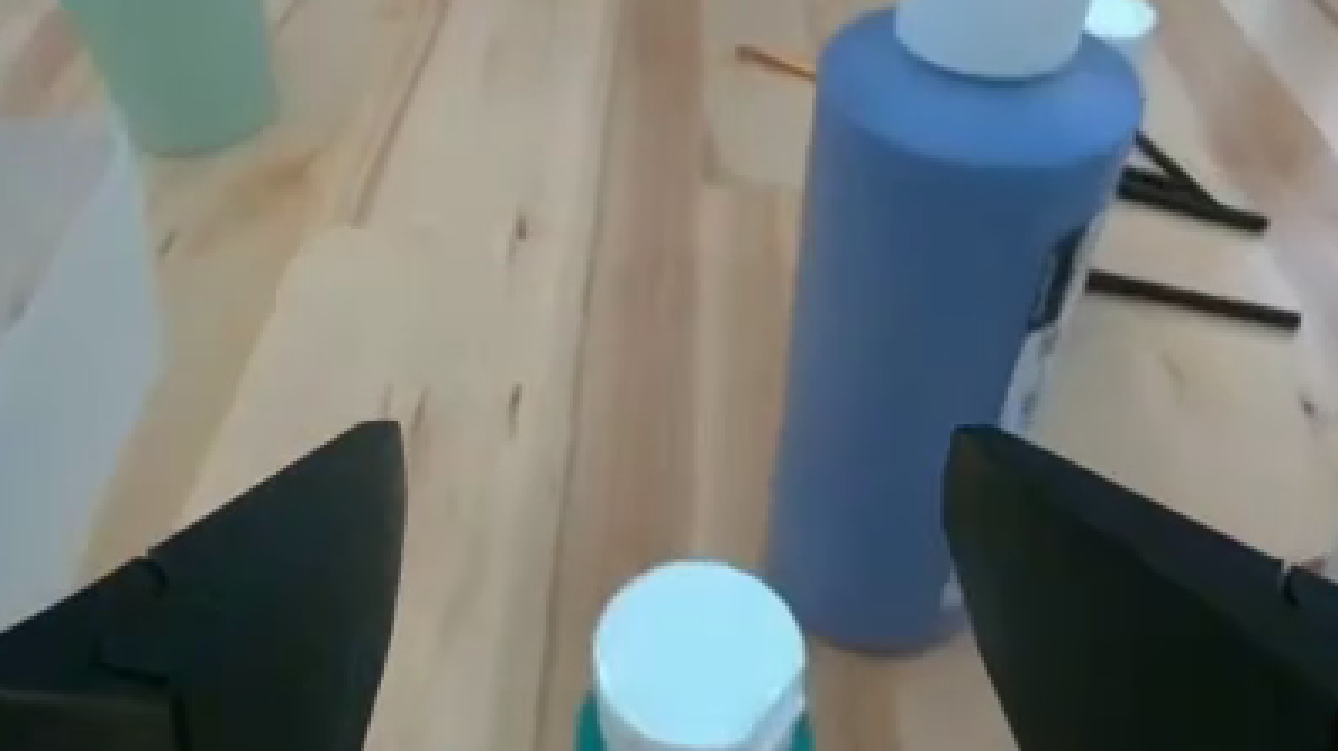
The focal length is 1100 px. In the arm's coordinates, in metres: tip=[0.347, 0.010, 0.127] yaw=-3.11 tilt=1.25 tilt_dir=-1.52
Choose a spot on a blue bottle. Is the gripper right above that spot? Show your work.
Blue bottle: at (979, 102)
Spot straight below the gripper: (707, 692)
Offset right in the image ~ 0.044 m
Offset up in the image ~ 0.068 m
Image right, in the arm's axes = (cos(yaw), sin(yaw)) = (cos(-3.11), sin(-3.11)) = (-1.000, -0.032)
Image up, in the arm's axes = (-sin(yaw), cos(yaw)) = (0.032, -1.000)
Move = offset right * image right + offset up * image up = 0.044 * (-1.000, -0.032) + 0.068 * (0.032, -1.000) = (-0.042, -0.069) m
Target = tip + move = (0.347, 0.010) + (-0.042, -0.069) = (0.305, -0.059) m
Length of the move = sqrt((-0.042)**2 + (-0.069)**2) = 0.081 m
Lined up (within 0.02 m)? 0.081 >= 0.02, so no
